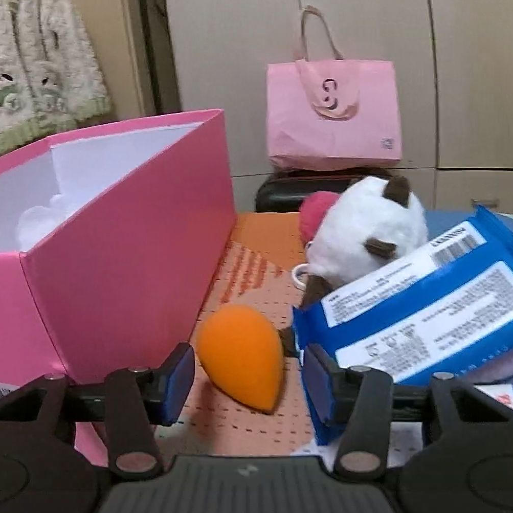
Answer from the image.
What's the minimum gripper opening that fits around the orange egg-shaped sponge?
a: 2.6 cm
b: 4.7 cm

b

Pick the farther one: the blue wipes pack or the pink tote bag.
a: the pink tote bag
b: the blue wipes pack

a

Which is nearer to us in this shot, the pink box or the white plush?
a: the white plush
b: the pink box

b

